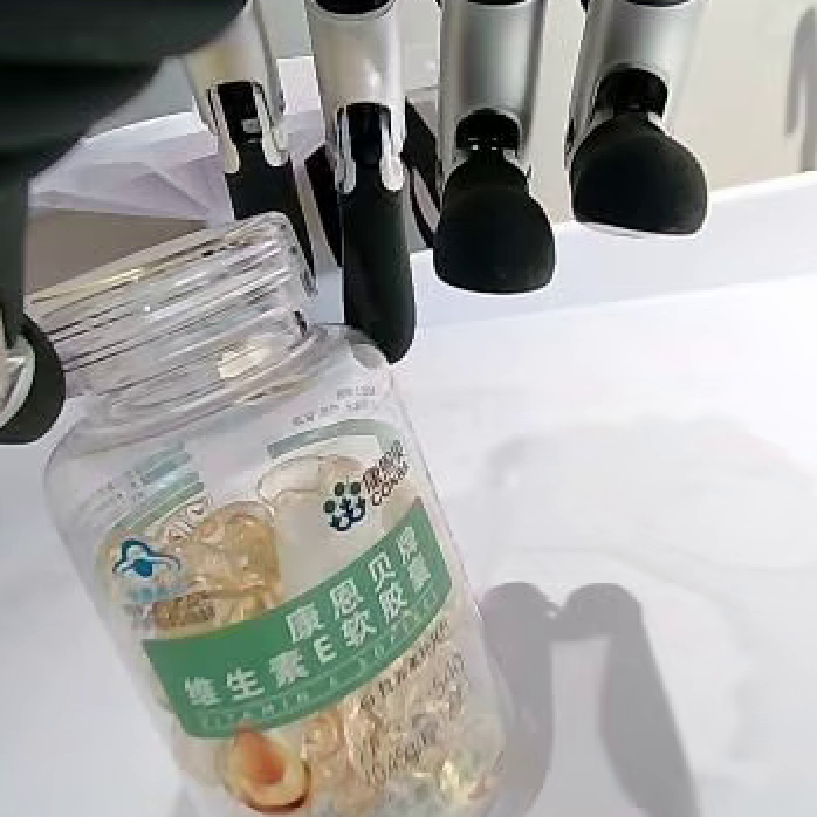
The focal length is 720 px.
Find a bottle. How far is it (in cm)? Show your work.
Location: (249, 520)
Endpoints: (111, 627), (436, 506)
Span in pixels = sqrt((436 - 111)^2 + (627 - 506)^2) = 347 px
Real span: about 4.1 cm
Distance = focal length * real span / span in pixels = 720 * 4.1 / 347 = 8.5 cm
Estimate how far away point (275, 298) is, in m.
0.088
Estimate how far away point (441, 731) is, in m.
0.092
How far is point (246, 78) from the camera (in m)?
0.098
